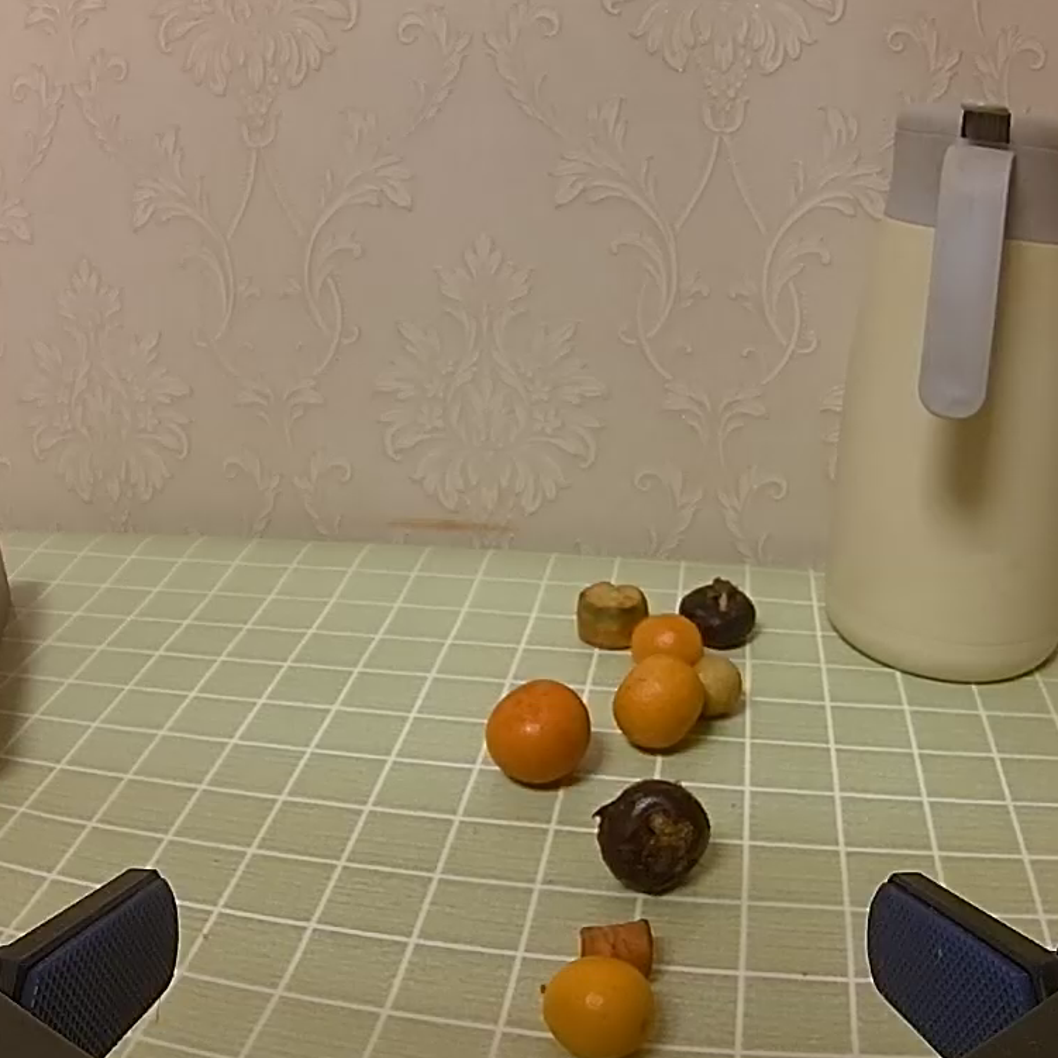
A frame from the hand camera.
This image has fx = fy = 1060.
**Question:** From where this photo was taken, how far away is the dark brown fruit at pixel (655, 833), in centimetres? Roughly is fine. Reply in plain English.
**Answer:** The camera is separated from the dark brown fruit at pixel (655, 833) by 36cm.

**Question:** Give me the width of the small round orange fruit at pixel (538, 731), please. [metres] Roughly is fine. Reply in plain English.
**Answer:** The real-world width of the small round orange fruit at pixel (538, 731) is close to 0.04m.

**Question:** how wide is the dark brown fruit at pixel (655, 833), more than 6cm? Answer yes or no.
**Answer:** No

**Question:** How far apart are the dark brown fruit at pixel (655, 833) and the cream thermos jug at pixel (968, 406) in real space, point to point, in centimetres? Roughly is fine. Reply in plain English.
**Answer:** Measured point to point, the dark brown fruit at pixel (655, 833) and the cream thermos jug at pixel (968, 406) are 20cm apart.

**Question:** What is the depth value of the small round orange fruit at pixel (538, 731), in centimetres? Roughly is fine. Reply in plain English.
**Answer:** Looking through the camera, the small round orange fruit at pixel (538, 731) is about 41cm away.

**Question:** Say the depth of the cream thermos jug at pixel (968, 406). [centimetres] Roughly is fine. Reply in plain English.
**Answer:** The cream thermos jug at pixel (968, 406) appears at a camera distance of 38cm.

